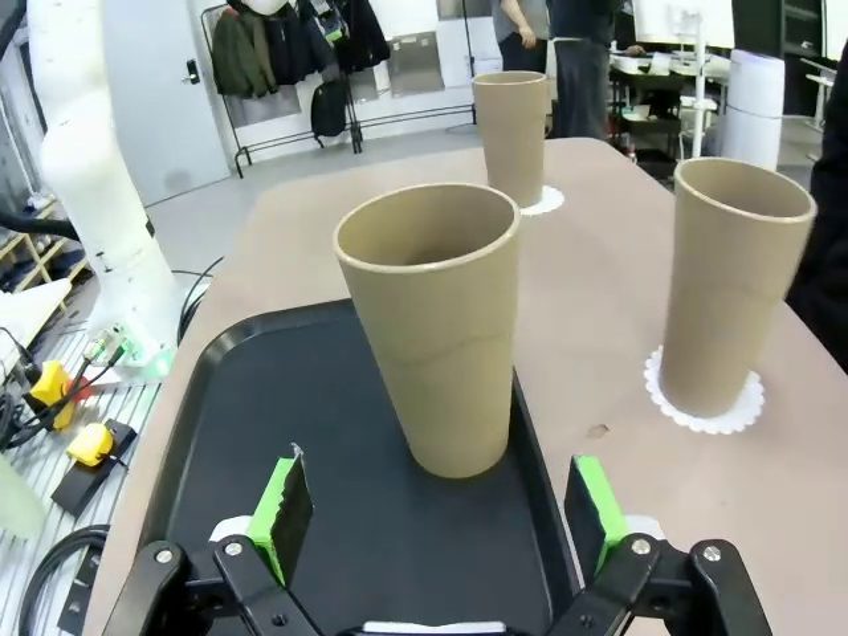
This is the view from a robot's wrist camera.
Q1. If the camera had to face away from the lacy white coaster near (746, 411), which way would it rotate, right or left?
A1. Left.

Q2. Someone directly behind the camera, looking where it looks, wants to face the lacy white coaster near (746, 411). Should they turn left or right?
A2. Right.

